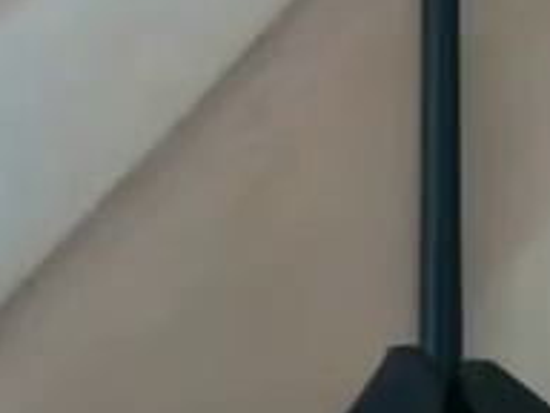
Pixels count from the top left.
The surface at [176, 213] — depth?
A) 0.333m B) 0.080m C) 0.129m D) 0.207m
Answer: B
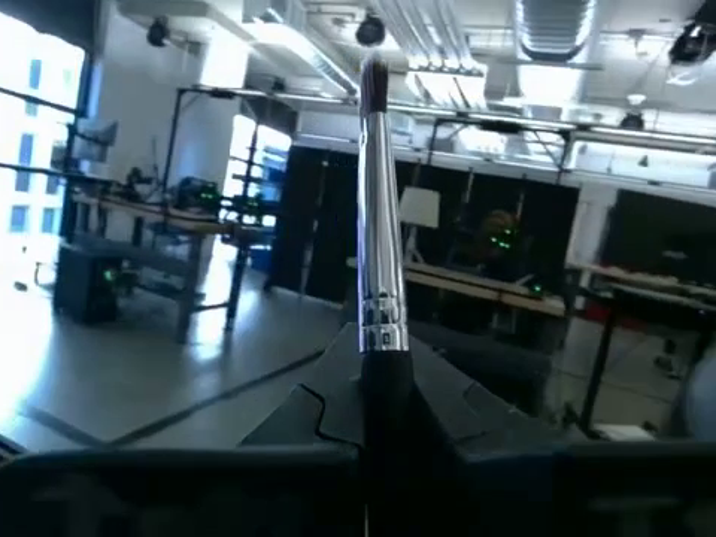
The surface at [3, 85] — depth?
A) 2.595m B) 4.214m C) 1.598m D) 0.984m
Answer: B
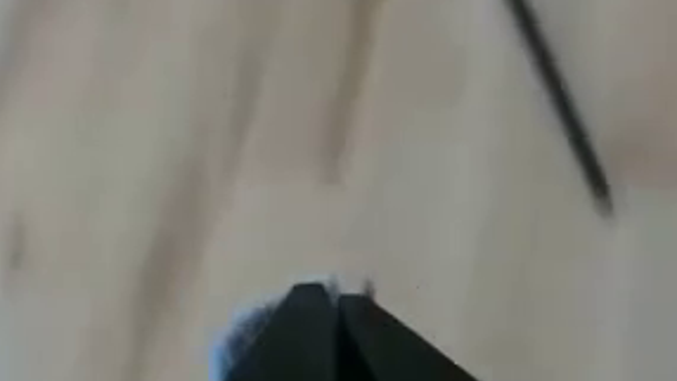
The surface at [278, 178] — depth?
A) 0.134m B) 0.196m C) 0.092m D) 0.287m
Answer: D
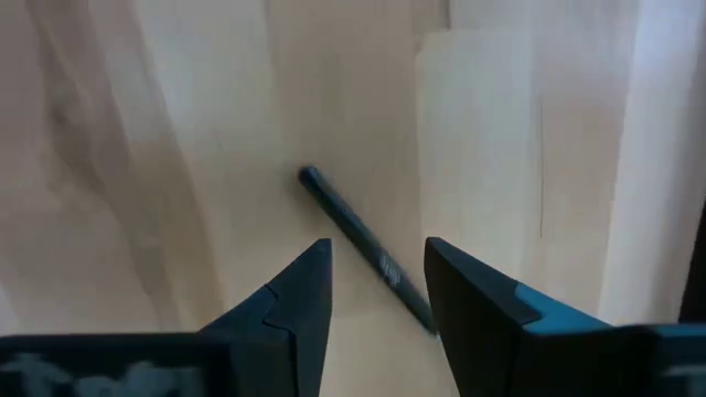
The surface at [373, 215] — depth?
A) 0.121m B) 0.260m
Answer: A
